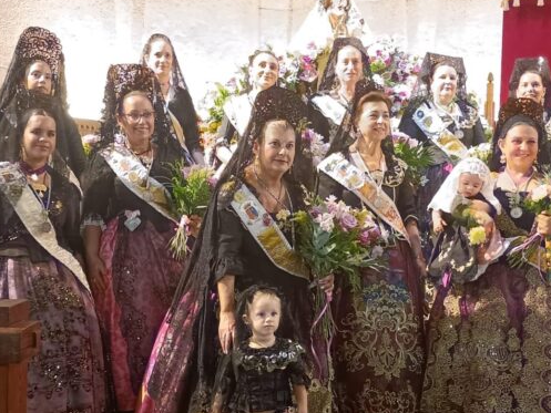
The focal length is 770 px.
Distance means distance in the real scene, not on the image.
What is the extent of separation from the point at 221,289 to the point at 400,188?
1.16m

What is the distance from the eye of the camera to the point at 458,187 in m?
3.41

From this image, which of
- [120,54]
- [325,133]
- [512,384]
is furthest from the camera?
[120,54]

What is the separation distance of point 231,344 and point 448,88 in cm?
264

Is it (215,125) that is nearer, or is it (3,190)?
(3,190)

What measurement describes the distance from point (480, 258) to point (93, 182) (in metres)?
1.88

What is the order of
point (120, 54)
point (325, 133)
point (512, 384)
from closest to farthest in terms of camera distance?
1. point (512, 384)
2. point (325, 133)
3. point (120, 54)

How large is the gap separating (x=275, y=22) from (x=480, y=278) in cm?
773

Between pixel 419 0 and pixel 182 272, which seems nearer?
pixel 182 272

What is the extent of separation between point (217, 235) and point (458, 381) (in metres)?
1.28

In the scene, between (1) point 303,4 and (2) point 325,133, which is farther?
(1) point 303,4

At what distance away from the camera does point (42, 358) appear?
3364 millimetres

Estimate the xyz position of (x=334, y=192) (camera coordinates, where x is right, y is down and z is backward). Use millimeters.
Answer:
(276, -67, -3607)

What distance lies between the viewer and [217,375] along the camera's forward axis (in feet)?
9.99

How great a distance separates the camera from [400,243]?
12.0 ft

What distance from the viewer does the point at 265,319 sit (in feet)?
9.55

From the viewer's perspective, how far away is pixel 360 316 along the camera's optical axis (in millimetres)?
3519

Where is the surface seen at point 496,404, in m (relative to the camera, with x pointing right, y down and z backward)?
(0.97, 0.87, -3.32)

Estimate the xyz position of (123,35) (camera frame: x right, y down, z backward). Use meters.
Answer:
(-1.92, -2.16, -9.93)

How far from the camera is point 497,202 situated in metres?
3.46

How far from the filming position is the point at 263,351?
2940 millimetres

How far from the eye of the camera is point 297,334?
10.3 feet

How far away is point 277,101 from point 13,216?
1.30m
